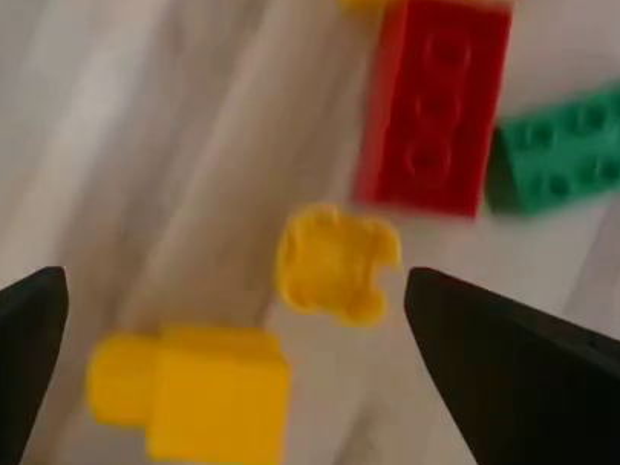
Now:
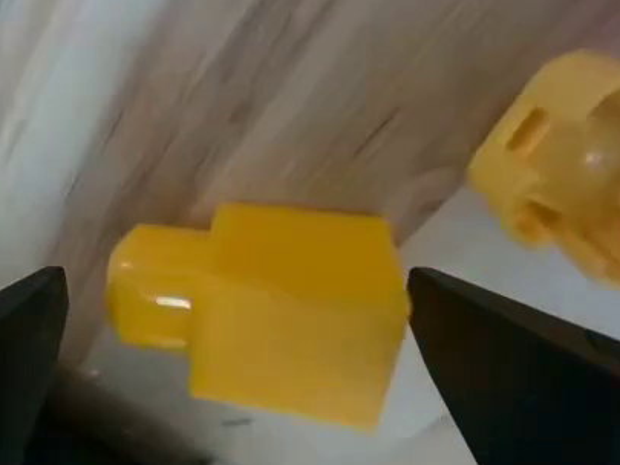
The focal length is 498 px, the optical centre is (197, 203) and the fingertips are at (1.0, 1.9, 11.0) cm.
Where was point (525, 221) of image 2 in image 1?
[304, 300]
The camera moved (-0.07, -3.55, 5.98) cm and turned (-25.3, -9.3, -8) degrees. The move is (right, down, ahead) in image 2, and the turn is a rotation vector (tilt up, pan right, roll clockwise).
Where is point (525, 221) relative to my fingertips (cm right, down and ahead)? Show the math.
In image 1: (304, 300)
Lens distortion: small
With the camera's turn undone = (304, 300) rotated by (25.3, 9.3, 8) degrees = (395, 97)
Parallax in x = 395 - 525 = -130 px
Pixels from centre = 395 - 197 = 198 px
Depth = (focal length · move right - pixels from centre · move ahead) / parallax = (498 · (-0.07) - 198 · 5.98) / (-130) = (-34.86 - 1184.04) / (-130) = -1218.9 / (-130) = 9.4 cm
Right of the camera = (x - centre x) · depth / focal length = (525 - 197) · 9.4 / 498 = 6.2 cm
Down from the camera = (y - centre y) · depth / focal length = (221 - 203) · 9.4 / 498 = 0.3 cm
Offset = (right, down, depth) - fingertips = (6.2, 0.3, 9.4) - (1.0, 1.9, 11.0) = (5.2, -1.6, -1.6) cm
Between the fingers? no
